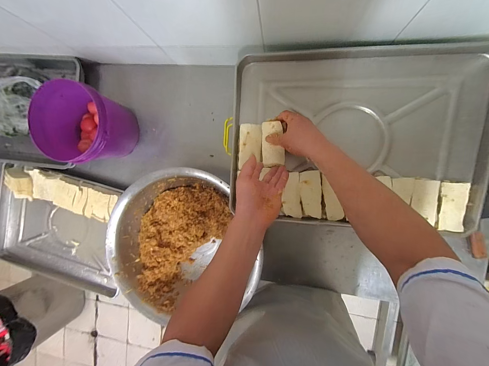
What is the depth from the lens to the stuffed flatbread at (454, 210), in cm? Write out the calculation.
Edges: (456, 182), (451, 232)
True size across the line of sight ≈ 11.7 cm
Size in the image = √((456 − 451)² + (232 − 182)²) = 50 px
Focal length ≈ 210 px
Distance from the camera = focal length × true size / size in the image = 210 × 11.7 / 50 = 49.1 cm
